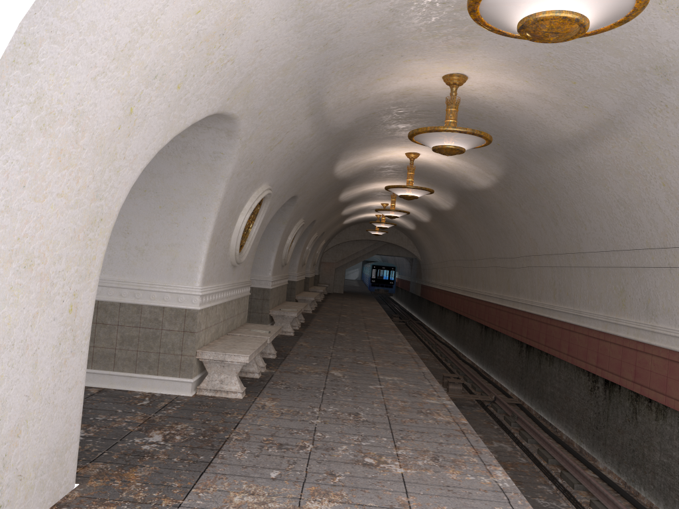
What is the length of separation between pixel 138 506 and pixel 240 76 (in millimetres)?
3158

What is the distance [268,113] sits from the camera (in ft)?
19.4

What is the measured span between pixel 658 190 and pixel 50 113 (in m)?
6.37

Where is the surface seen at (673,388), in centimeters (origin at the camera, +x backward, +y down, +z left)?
(-694, 158, -394)

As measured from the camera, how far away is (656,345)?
24.1 ft

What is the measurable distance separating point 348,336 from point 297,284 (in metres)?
5.85

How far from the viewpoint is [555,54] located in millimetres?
5886

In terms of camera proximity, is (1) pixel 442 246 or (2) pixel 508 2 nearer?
(2) pixel 508 2

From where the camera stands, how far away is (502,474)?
4.91 m

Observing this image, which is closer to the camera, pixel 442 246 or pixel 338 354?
pixel 338 354

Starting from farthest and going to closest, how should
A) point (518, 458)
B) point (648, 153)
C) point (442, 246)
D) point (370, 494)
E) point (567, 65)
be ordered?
point (442, 246) > point (518, 458) > point (648, 153) > point (567, 65) > point (370, 494)

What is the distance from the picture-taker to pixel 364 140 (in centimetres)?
1009

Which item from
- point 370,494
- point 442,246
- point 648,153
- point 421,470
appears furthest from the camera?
point 442,246

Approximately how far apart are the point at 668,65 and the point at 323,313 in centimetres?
1488

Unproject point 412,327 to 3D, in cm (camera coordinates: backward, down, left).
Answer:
(-2765, 345, -345)

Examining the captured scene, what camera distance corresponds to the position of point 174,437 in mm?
5110

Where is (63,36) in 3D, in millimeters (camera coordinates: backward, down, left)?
(-2576, -954, 1210)

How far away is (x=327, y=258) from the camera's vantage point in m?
32.1

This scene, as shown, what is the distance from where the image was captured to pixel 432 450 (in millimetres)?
5410

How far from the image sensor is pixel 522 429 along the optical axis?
34.5ft

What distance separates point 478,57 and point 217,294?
4.22 meters

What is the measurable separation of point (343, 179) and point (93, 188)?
33.7 ft

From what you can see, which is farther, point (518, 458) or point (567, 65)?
point (518, 458)
